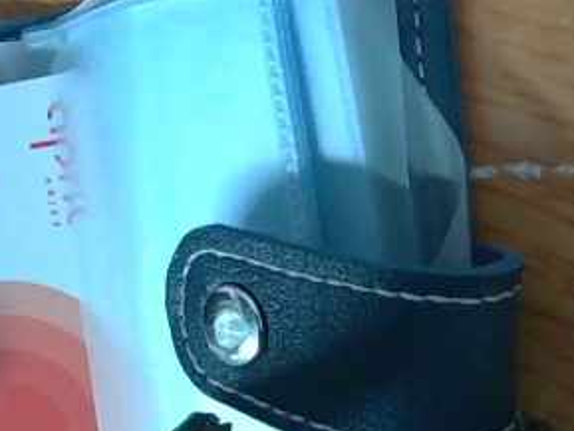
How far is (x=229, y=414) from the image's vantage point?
105 millimetres

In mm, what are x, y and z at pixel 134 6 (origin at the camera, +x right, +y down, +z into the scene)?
(-20, -28, 104)

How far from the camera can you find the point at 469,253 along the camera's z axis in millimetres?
92

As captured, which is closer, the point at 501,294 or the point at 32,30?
the point at 501,294

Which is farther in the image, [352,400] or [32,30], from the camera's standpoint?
[32,30]

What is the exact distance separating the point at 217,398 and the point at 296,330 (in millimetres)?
16

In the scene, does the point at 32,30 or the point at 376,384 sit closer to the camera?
the point at 376,384

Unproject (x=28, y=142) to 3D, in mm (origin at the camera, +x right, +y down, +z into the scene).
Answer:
(-39, -11, 122)

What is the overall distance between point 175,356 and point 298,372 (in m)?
0.027

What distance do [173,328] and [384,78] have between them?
0.132 ft

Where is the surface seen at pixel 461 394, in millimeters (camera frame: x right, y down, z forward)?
(19, 19, 83)

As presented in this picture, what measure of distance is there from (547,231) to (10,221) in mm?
83

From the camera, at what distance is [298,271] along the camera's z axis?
0.284ft

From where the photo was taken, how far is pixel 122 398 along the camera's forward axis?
0.395ft

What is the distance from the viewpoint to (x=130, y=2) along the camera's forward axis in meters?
0.104

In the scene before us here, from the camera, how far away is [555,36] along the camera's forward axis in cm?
8.2

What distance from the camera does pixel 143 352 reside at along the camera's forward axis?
0.115 m

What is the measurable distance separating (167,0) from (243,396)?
0.050m

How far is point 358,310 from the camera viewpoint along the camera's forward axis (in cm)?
8.4

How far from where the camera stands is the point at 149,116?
0.346 feet
